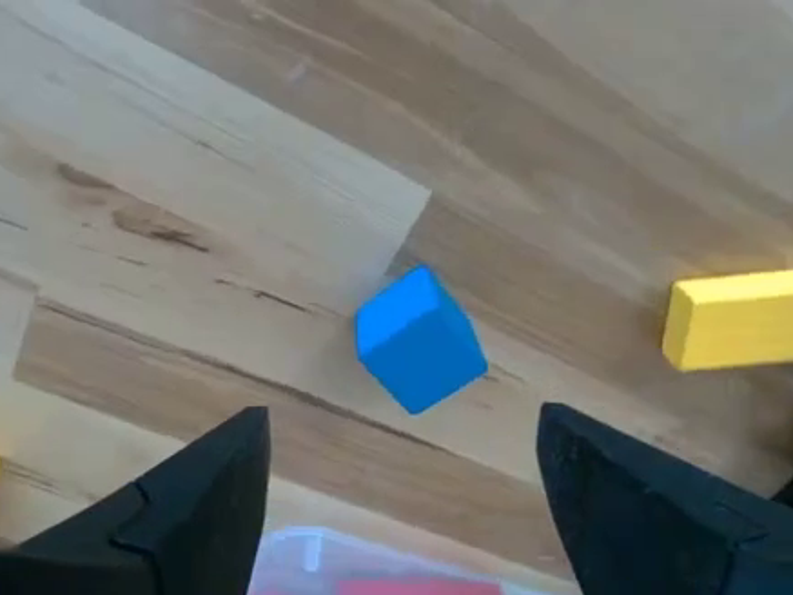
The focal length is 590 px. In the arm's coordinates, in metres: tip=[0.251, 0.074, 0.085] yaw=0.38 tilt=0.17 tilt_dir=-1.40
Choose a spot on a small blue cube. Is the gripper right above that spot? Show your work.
Small blue cube: at (420, 340)
Where the gripper would land: (397, 235)
Error right in the picture ≈ 0.007 m
Error up in the picture ≈ -0.021 m
Picture right, in the arm's axes = (cos(yaw), sin(yaw)) = (cos(0.38), sin(0.38)) = (0.929, 0.371)
Picture up, in the arm's axes = (-sin(yaw), cos(yaw)) = (-0.371, 0.929)
Move = error right × picture right + error up × picture up = 0.007 × (0.929, 0.371) + (-0.021) × (-0.371, 0.929) = (0.014, -0.017) m
Goal = tip + move = (0.251, 0.074) + (0.014, -0.017) = (0.265, 0.057) m
Length of the move = √(0.014² + (-0.017)²) = 0.022 m
Lined up (within 0.02 m)? 0.022 ≥ 0.02, so no
